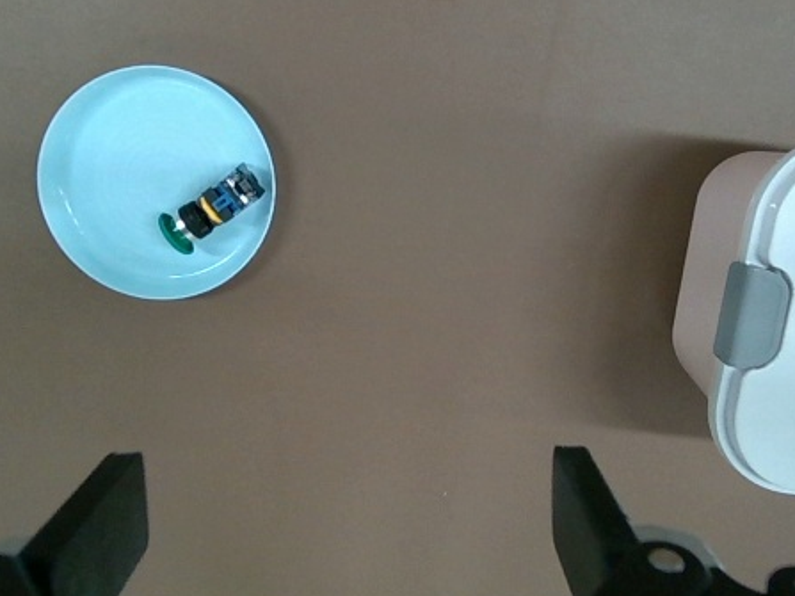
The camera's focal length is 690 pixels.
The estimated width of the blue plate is 185 millimetres.
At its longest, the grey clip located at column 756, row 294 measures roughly 62 millimetres.
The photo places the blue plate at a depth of 545 millimetres.
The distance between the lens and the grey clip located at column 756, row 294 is 412 millimetres.
